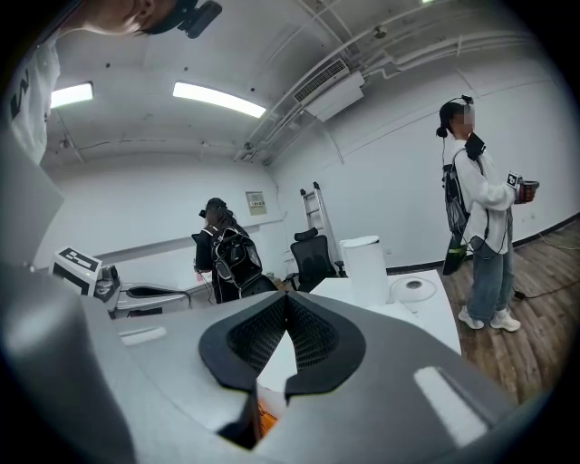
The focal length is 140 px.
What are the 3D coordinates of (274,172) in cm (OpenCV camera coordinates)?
(-39.1, -133.4, 321.6)

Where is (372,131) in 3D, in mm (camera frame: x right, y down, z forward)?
(1257, -1458, 1660)

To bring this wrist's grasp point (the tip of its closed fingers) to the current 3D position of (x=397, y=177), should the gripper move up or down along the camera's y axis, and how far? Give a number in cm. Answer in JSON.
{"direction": "up", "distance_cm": 75.6}

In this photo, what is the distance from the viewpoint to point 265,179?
313.4 centimetres

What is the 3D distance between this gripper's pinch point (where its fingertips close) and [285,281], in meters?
2.983

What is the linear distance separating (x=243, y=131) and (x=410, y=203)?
3.080m

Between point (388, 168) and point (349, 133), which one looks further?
point (349, 133)

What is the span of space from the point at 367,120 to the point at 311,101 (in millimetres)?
918

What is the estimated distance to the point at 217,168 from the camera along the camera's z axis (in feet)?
7.855

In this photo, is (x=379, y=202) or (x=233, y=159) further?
(x=233, y=159)

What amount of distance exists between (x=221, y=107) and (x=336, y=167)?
213.7 centimetres

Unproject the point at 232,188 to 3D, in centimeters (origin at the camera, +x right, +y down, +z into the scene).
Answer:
(-114.1, -75.1, 253.9)

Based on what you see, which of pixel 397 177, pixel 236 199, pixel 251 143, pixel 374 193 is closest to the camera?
pixel 397 177

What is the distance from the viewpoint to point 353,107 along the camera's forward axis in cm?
170.8

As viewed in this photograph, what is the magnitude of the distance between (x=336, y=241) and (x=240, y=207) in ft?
6.380

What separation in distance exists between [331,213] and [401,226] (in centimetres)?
118.0

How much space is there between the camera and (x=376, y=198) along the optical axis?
72.55 inches

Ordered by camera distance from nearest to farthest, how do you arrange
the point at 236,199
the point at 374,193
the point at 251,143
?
1. the point at 374,193
2. the point at 251,143
3. the point at 236,199

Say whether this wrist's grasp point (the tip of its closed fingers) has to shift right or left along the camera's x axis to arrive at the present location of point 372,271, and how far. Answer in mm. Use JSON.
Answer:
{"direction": "right", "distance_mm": 280}

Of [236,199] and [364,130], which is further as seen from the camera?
[236,199]

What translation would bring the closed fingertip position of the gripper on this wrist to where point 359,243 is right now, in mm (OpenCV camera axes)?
(235, 2, 314)

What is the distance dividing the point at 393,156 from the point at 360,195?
77.5 cm

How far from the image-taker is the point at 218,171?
2398mm

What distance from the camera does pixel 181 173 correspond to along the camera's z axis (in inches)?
75.16

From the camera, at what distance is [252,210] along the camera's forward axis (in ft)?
9.034

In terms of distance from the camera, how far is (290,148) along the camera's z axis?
2750 mm

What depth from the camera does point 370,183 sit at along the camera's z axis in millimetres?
1867
